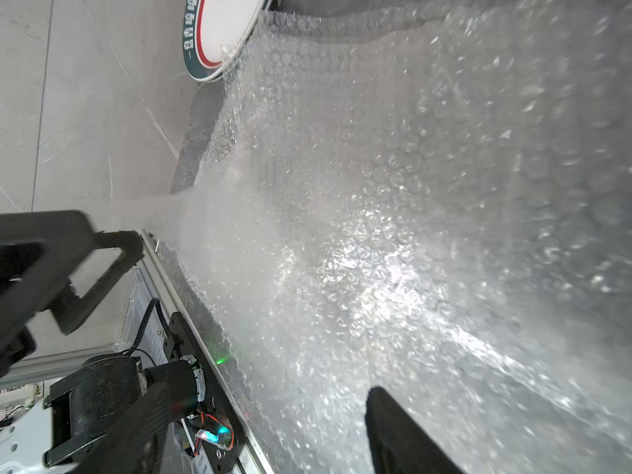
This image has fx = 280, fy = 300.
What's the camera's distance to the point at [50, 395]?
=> 8.8 in
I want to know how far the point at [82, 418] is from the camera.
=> 8.4 in
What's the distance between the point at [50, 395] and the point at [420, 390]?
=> 12.5 in
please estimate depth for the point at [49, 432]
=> 8.2 in
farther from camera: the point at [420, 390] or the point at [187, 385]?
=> the point at [187, 385]
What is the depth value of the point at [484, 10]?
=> 6.9 in
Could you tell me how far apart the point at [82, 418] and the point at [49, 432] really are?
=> 1.3 in
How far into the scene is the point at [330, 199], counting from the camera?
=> 9.2 in
